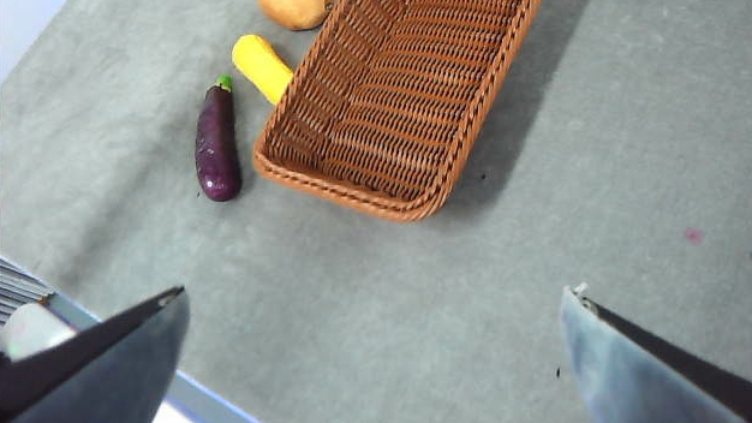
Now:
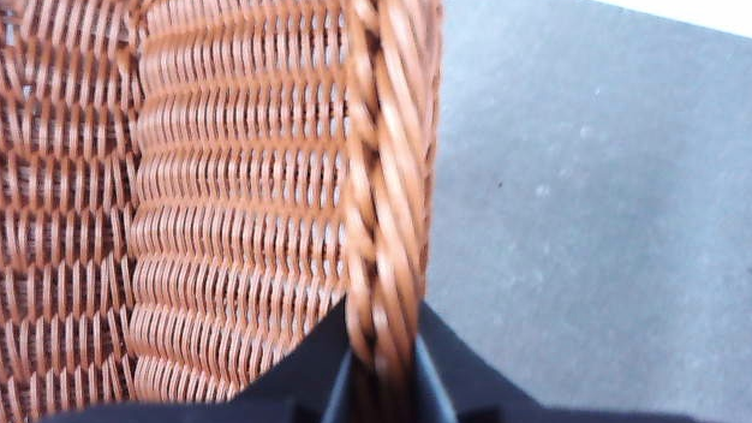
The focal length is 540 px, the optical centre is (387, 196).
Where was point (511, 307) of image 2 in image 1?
[628, 70]
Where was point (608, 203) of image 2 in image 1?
out of view
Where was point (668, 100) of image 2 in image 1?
out of view
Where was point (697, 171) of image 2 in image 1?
out of view
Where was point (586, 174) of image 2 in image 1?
out of view
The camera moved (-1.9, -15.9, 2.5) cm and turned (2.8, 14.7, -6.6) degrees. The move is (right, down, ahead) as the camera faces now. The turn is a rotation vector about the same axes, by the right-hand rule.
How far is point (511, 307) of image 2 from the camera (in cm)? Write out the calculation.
Same point in image 1: (628, 70)
Lens distortion: small
With the camera's turn undone = (628, 70) rotated by (-2.8, -14.7, 6.6) degrees = (485, 125)
Parallax in y = 125 - 307 = -182 px
Pixels from centre = 125 - 196 = -71 px
Depth = (focal length * move down - pixels from centre * move ahead) / parallax = (540 * (-15.9) - (-71) * 2.5) / (-182) = (-8586 - (-177.5)) / (-182) = -8408.5 / (-182) = 46.2 cm
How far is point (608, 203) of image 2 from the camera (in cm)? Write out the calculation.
Same point in image 1: out of view, so can't triangulate
Estimated depth ~ 50.7 cm
